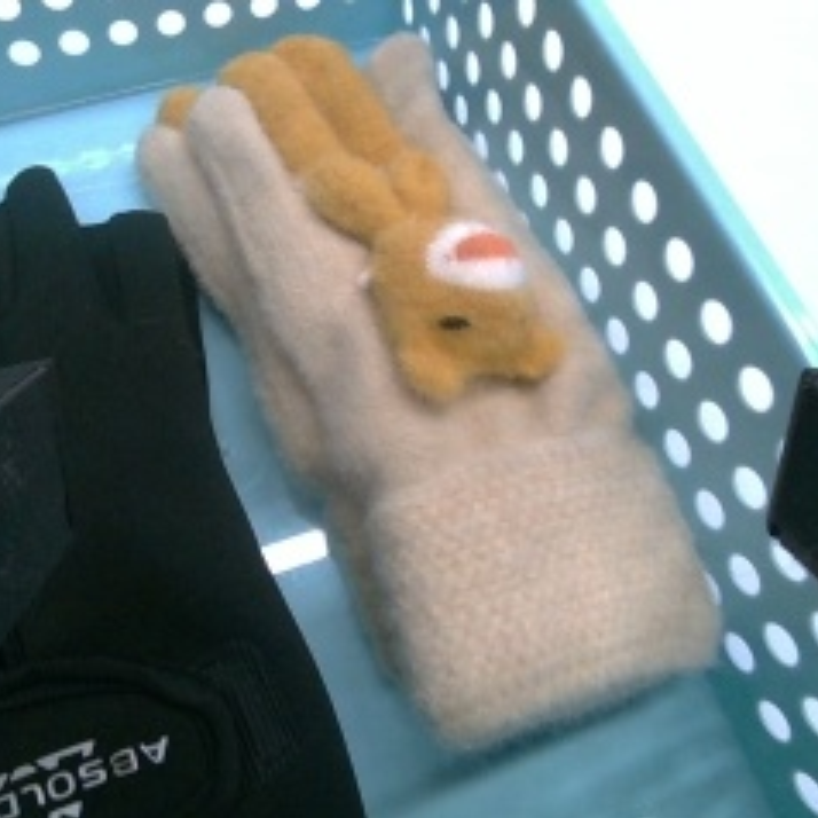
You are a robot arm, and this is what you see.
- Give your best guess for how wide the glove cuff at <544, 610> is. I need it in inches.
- Maybe 2.8 inches.
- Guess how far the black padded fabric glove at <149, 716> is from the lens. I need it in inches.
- The depth is 5.7 inches.
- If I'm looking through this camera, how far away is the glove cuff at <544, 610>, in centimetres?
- 14.4 centimetres from the camera.
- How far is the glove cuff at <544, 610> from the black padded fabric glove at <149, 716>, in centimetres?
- That's roughly 8.0 centimetres.
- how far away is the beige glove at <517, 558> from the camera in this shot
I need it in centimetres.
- Maybe 14.7 centimetres.
